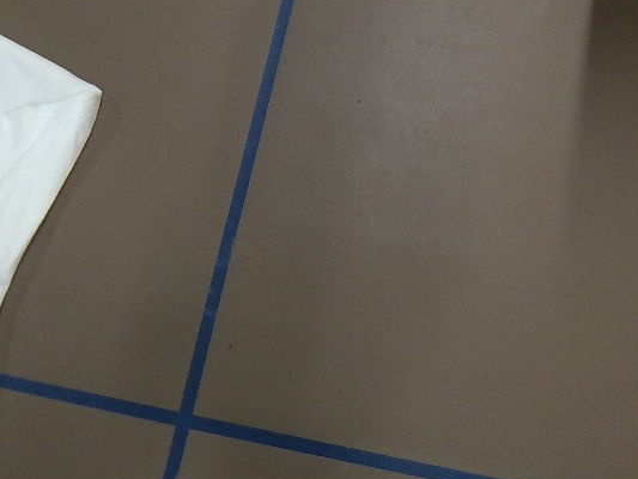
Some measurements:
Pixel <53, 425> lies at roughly 15.7in from the camera.
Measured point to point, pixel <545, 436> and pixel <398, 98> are 10.8in apart.
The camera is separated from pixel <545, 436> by 15.4in.
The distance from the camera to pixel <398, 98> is 17.4in.
